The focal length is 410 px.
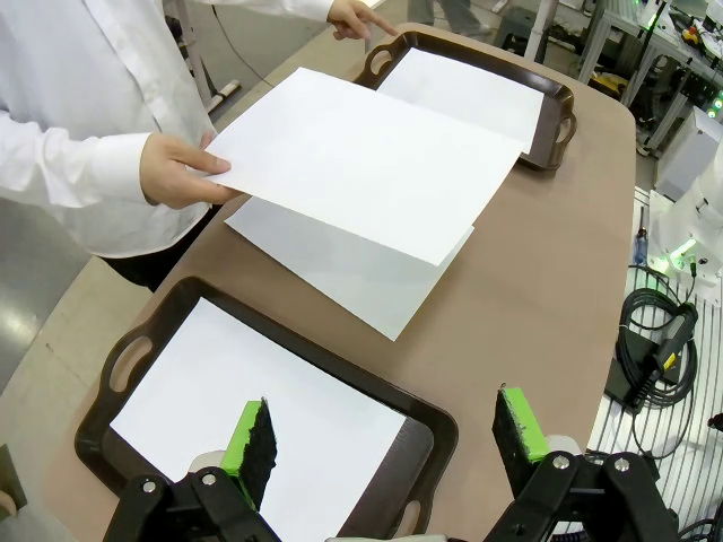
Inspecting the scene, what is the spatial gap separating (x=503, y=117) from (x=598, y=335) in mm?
424

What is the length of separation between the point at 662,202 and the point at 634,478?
0.981 metres

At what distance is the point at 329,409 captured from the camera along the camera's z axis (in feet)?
1.458

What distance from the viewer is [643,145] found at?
6.059 ft

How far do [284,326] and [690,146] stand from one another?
2083 mm

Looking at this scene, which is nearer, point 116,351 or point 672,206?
point 116,351

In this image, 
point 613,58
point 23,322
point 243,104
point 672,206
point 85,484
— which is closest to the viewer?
point 85,484

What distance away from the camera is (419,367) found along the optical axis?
1.568ft

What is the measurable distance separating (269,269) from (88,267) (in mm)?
1353

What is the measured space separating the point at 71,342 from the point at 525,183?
5.213 feet

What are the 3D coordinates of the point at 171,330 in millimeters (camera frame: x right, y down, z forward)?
(-242, 68, 478)

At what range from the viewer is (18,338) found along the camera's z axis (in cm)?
126.9

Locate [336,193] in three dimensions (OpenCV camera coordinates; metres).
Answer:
(-0.024, -0.078, 0.379)

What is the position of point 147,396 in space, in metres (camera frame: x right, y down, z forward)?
(-0.261, 0.147, 0.437)

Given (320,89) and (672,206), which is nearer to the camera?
(320,89)

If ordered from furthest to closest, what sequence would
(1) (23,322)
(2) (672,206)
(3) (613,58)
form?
(3) (613,58) → (1) (23,322) → (2) (672,206)

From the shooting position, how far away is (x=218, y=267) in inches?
20.86

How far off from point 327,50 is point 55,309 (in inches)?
76.12

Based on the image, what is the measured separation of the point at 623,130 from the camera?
0.720 meters

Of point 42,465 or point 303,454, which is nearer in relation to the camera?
point 303,454

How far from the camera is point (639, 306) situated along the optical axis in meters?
0.677

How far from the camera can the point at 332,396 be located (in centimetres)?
45.1

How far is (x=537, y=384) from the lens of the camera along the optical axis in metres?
0.470
